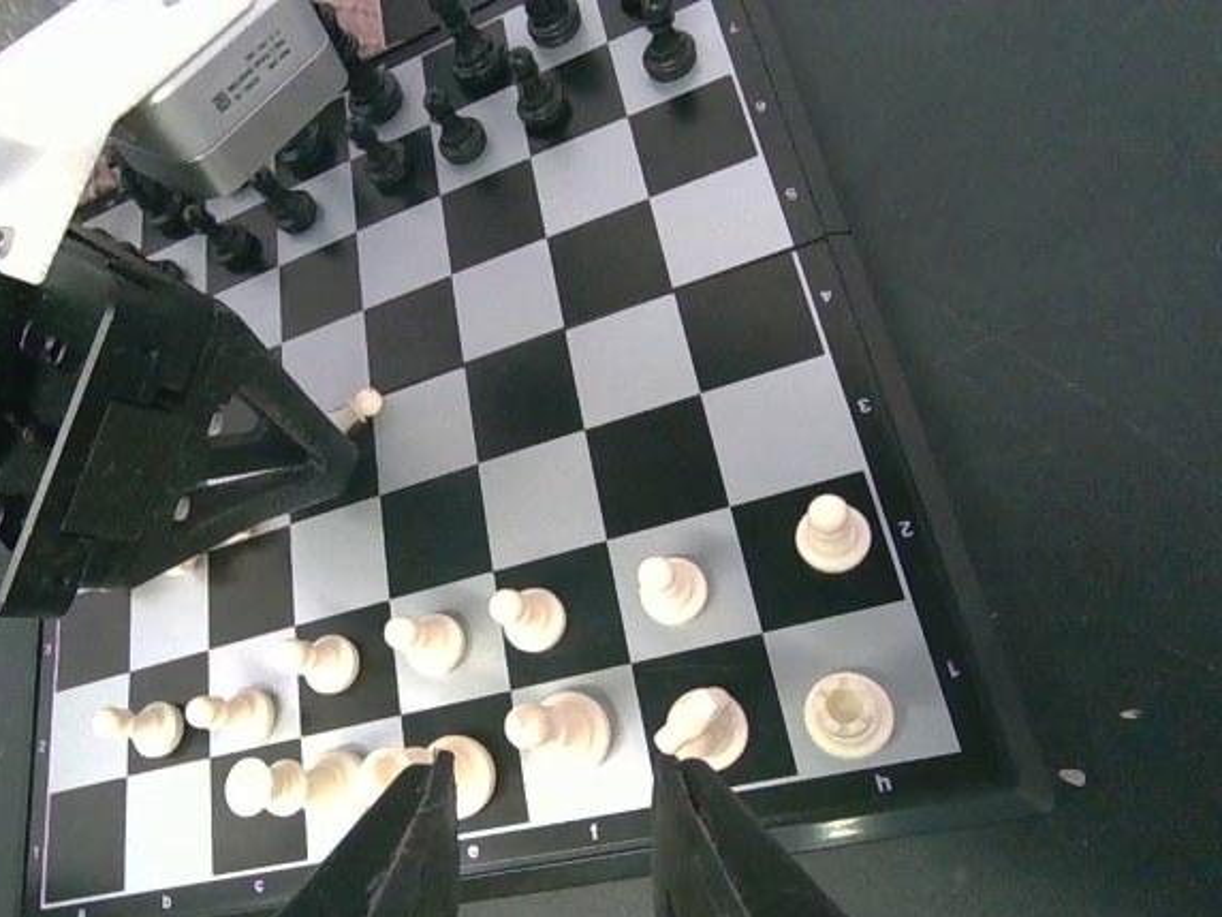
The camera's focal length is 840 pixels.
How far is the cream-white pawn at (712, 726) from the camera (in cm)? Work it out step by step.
Physical size ~ 1.7 cm
Endpoints: (670, 714), (745, 736)
Size in the image = sqrt((745 - 670)**2 + (736 - 714)**2) = 78 px
Distance from the camera = focal length * physical size / size in the image = 840 * 1.7 / 78 = 18.3 cm
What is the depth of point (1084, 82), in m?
0.215
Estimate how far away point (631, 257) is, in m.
0.234
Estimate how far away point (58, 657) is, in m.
0.272
